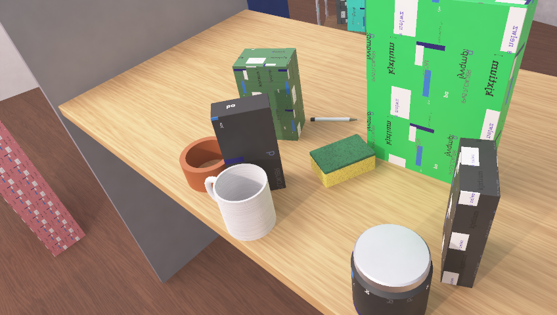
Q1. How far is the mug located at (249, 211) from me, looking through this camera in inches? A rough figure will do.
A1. 22 inches

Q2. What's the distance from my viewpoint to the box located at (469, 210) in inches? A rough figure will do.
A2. 16 inches

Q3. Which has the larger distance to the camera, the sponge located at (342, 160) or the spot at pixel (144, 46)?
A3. the spot at pixel (144, 46)

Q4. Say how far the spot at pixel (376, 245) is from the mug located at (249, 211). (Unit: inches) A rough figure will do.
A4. 8 inches

